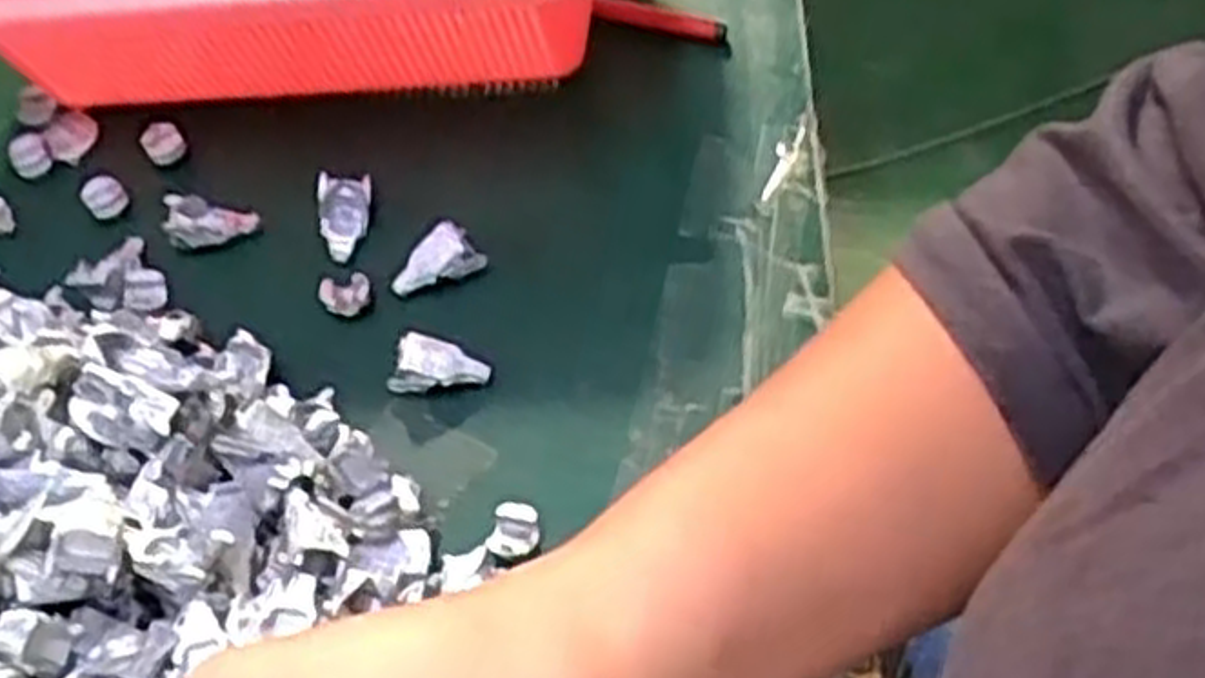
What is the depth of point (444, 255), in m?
0.442
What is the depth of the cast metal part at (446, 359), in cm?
42.4
